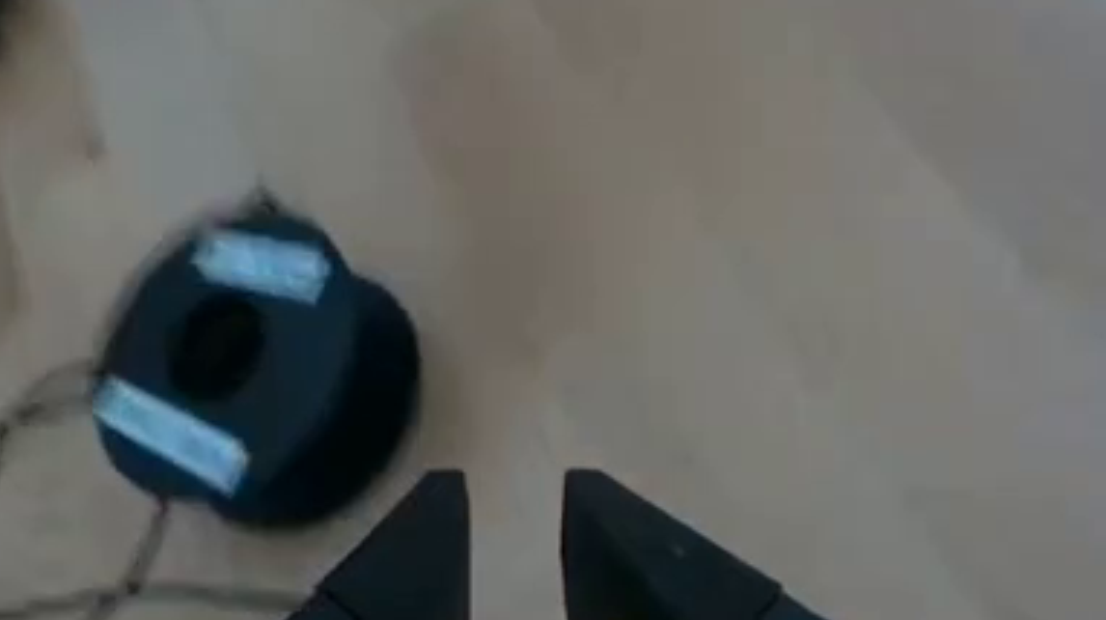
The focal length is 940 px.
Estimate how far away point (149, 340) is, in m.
0.204
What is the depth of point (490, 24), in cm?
24.5
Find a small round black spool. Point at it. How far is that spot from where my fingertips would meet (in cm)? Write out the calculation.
Where the fingertips would meet: pixel (517, 506), depth ≈ 10.9 cm
Small round black spool: pixel (259, 360), depth ≈ 19.2 cm
Forward = object depth − fingertip depth = 19.2 − 10.9 = 8.3 cm
Right of the fingertips ≈ -4.4 cm
Down from the fingertips ≈ -1.6 cm
Total distance = √(forward² + right² + down²) = √(8.3² + (-4.4)² + (-1.6)²) = 9.5 cm
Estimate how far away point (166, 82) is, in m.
0.293
